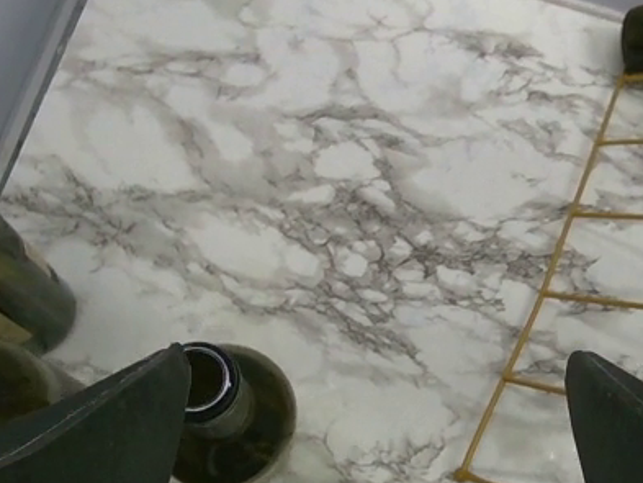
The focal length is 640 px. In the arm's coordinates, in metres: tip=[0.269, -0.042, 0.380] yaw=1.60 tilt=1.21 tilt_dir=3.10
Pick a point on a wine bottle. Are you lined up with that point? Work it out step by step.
Wine bottle: at (257, 426)
Spot straight below the gripper: (304, 462)
Offset right in the picture ≈ -0.031 m
Offset up in the picture ≈ 0.004 m
Picture right, in the arm's axes = (cos(yaw), sin(yaw)) = (cos(1.60), sin(1.60)) = (-0.029, 1.000)
Picture up, in the arm's axes = (-sin(yaw), cos(yaw)) = (-1.000, -0.029)
Move = offset right × picture right + offset up × picture up = -0.031 × (-0.029, 1.000) + 0.004 × (-1.000, -0.029) = (-0.003, -0.031) m
Target = tip + move = (0.269, -0.042) + (-0.003, -0.031) = (0.266, -0.073) m
Length of the move = √((-0.003)² + (-0.031)²) = 0.031 m
Lined up (within 0.02 m)? 0.031 ≥ 0.02, so no
